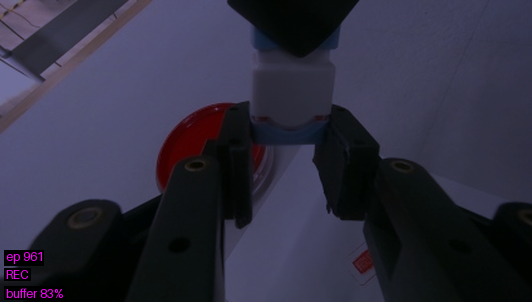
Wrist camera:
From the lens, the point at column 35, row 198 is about 9 inches away.
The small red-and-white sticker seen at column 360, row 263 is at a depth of 5 inches.
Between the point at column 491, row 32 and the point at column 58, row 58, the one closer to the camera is the point at column 491, row 32.
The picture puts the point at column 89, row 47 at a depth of 16 inches.
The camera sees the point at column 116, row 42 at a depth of 13 inches.
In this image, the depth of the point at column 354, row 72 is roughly 8 inches.
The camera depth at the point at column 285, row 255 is 5 inches.
